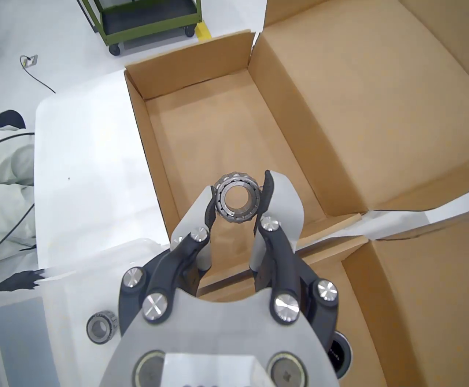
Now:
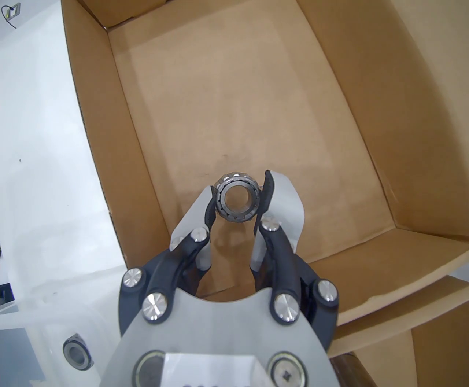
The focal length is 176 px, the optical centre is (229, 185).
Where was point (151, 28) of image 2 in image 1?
[174, 102]
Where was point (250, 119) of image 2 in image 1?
[234, 155]
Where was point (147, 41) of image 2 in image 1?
[171, 109]
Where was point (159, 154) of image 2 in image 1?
[177, 176]
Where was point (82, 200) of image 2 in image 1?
[118, 207]
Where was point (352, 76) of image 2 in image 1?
[290, 132]
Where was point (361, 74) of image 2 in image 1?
[294, 131]
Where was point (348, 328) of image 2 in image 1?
hidden
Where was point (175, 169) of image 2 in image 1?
[187, 185]
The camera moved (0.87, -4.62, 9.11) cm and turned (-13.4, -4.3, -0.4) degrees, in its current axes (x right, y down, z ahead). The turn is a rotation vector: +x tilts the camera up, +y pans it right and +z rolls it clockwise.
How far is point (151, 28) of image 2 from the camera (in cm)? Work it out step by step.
Same point in image 1: (174, 102)
Lens distortion: too large to triangulate
Depth ≈ 17.4 cm
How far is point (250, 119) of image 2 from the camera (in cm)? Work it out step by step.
Same point in image 1: (234, 155)
Lens distortion: small
With the camera's turn undone = (234, 155) rotated by (13.4, 4.3, 0.4) degrees = (249, 110)
Disparity in y = 110 − 119 = -9 px, too small to triangulate
Depth ≈ 16.2 cm
